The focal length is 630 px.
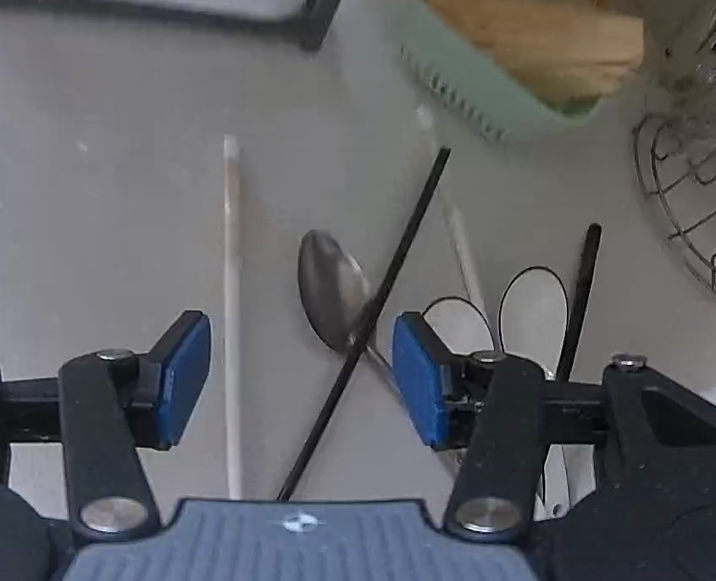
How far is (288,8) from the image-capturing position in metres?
0.33

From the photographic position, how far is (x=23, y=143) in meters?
0.26

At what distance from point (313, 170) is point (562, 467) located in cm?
19.6

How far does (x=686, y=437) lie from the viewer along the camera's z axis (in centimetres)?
8.5

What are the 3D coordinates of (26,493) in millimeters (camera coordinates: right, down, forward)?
(-123, 83, 213)

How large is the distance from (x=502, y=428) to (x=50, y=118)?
0.893ft

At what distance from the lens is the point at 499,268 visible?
33.9 centimetres

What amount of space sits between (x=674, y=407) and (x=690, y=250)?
375 millimetres

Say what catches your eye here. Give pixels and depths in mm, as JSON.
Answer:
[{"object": "black chopstick", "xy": [373, 317], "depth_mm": 295}, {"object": "white chopstick", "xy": [230, 317], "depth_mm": 273}, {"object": "spoon", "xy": [332, 291], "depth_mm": 295}, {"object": "counter", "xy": [8, 198], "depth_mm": 252}]

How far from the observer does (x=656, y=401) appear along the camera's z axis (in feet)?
0.30

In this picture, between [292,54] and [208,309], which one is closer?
[208,309]

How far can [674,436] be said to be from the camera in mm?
88

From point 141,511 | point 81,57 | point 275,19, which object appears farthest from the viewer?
point 275,19

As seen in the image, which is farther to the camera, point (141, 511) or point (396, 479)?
point (396, 479)

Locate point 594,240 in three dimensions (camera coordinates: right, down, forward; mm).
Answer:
(144, -26, 370)

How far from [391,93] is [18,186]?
0.21 m

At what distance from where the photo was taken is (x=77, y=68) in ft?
0.95

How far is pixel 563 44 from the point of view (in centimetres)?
33.2
